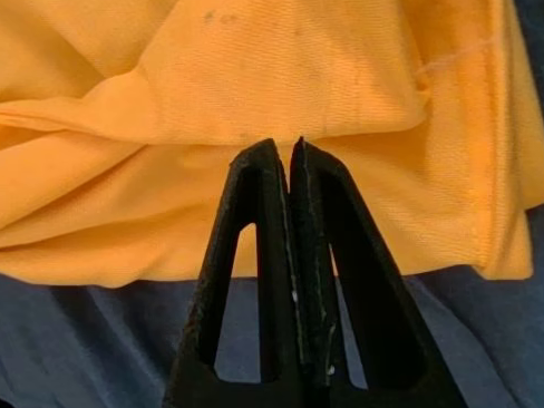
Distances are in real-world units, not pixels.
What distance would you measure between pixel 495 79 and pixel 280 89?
0.047 m

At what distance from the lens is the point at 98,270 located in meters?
0.210

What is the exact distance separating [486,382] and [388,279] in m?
0.119

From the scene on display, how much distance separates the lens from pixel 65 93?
216 millimetres

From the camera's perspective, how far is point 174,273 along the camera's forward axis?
0.676 ft

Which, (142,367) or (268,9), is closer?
(268,9)

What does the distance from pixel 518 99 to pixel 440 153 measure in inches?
0.80

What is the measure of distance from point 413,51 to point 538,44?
33mm

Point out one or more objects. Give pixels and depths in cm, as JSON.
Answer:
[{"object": "garment", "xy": [287, 41], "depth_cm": 15.5}]

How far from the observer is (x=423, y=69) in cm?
16.4

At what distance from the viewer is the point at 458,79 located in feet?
0.537

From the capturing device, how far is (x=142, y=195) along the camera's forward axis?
19.5 centimetres

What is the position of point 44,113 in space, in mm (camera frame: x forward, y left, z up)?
(201, 65, 26)

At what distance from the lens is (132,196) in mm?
196

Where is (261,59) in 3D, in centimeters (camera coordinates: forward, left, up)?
(15.7, 0.3, 3.2)

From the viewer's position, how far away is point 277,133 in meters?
0.160

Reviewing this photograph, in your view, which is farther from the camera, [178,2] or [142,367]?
[142,367]

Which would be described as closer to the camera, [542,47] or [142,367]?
[542,47]
